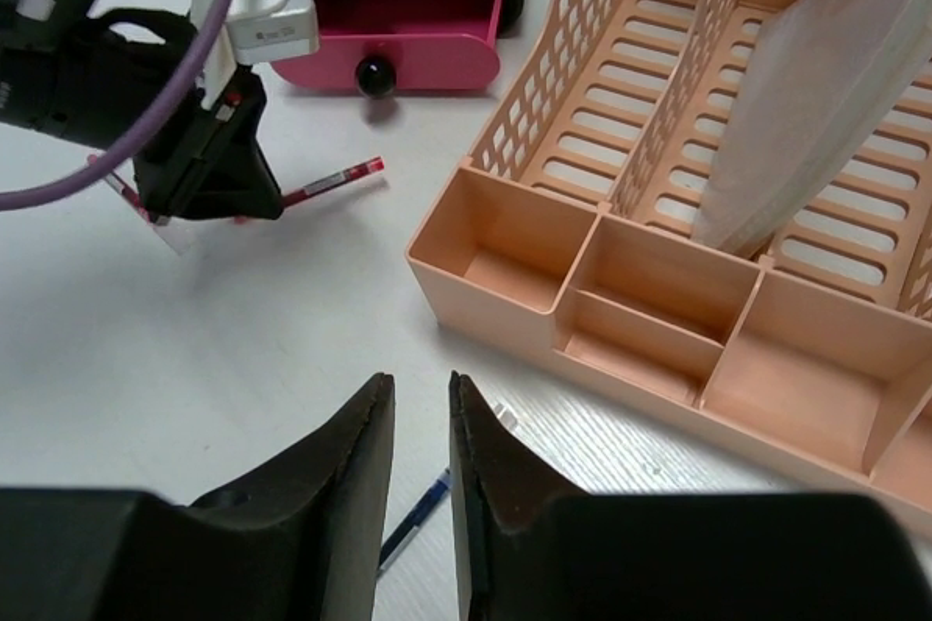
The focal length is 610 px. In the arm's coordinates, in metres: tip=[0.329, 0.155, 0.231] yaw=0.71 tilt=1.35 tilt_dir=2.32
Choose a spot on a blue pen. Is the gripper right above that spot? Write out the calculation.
Blue pen: at (409, 526)
Going straight down, the gripper lands at: (499, 519)
Gap right in the picture ≈ -0.052 m
Gap up in the picture ≈ -0.003 m
Picture right, in the arm's axes = (cos(yaw), sin(yaw)) = (cos(0.71), sin(0.71)) = (0.758, 0.652)
Picture up, in the arm's axes = (-sin(yaw), cos(yaw)) = (-0.652, 0.758)
Move = gap right × picture right + gap up × picture up = -0.052 × (0.758, 0.652) + (-0.003) × (-0.652, 0.758) = (-0.037, -0.036) m
Target = tip + move = (0.329, 0.155) + (-0.037, -0.036) = (0.292, 0.119) m
Length of the move = √((-0.037)² + (-0.036)²) = 0.052 m
Lined up (within 0.02 m)? 0.052 ≥ 0.02, so no
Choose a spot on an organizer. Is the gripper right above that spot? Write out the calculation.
Organizer: at (798, 354)
Going straight down, the gripper lands at: (499, 519)
Gap right in the picture ≈ 0.165 m
Gap up in the picture ≈ 0.077 m
Picture right, in the arm's axes = (cos(yaw), sin(yaw)) = (cos(0.71), sin(0.71)) = (0.758, 0.652)
Picture up, in the arm's axes = (-sin(yaw), cos(yaw)) = (-0.652, 0.758)
Move = gap right × picture right + gap up × picture up = 0.165 × (0.758, 0.652) + 0.077 × (-0.652, 0.758) = (0.075, 0.166) m
Target = tip + move = (0.329, 0.155) + (0.075, 0.166) = (0.404, 0.321) m
Length of the move = √(0.075² + 0.166²) = 0.182 m
Lined up (within 0.02 m)? 0.182 ≥ 0.02, so no
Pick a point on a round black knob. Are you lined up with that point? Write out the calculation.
Round black knob: at (375, 74)
Going straight down, the gripper lands at: (499, 519)
Gap right in the picture ≈ -0.074 m
Gap up in the picture ≈ 0.300 m
Picture right, in the arm's axes = (cos(yaw), sin(yaw)) = (cos(0.71), sin(0.71)) = (0.758, 0.652)
Picture up, in the arm's axes = (-sin(yaw), cos(yaw)) = (-0.652, 0.758)
Move = gap right × picture right + gap up × picture up = -0.074 × (0.758, 0.652) + 0.300 × (-0.652, 0.758) = (-0.252, 0.179) m
Target = tip + move = (0.329, 0.155) + (-0.252, 0.179) = (0.077, 0.334) m
Length of the move = √((-0.252)² + 0.179²) = 0.309 m
Lined up (within 0.02 m)? 0.309 ≥ 0.02, so no
